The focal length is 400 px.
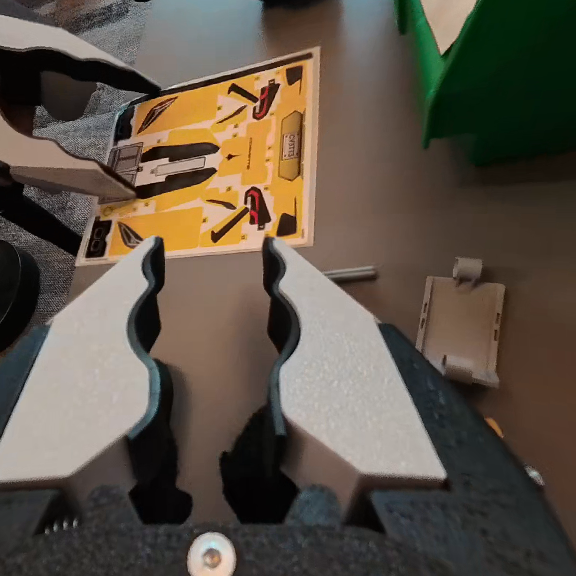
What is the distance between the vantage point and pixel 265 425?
0.521 feet

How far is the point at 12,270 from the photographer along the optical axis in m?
1.05

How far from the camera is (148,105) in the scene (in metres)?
0.24

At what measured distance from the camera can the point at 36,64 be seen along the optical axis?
0.21 meters

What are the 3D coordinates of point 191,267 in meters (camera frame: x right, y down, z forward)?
(-0.050, -0.010, 0.194)

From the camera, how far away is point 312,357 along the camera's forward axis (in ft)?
0.28

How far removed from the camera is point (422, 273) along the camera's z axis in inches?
6.59

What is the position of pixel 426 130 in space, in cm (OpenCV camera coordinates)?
(4.3, -5.3, 14.4)

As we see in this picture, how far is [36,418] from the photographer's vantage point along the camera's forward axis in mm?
65

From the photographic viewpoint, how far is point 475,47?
0.374ft

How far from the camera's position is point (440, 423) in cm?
7.7

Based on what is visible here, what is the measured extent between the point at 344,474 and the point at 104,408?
0.140ft

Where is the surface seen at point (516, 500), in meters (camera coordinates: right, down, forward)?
(0.032, 0.031, 0.067)
